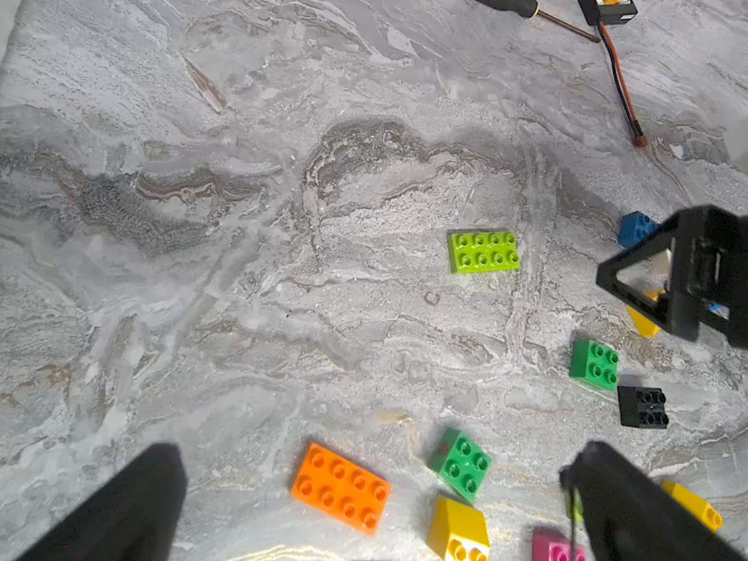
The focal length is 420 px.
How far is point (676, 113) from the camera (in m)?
0.522
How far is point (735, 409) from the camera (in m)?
0.424
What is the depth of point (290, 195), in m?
0.336
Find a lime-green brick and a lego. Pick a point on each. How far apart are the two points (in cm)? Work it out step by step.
Lime-green brick: at (481, 252), depth: about 37.0 cm
Lego: at (346, 491), depth: about 28.4 cm
Difference in the image plane: about 18.3 cm
Depth difference = 37.0 - 28.4 = 8.6 cm
Straight-line distance = sqrt(difference in the image plane^2 + depth difference^2) = sqrt(18.3^2 + 8.6^2) = 20.2 cm
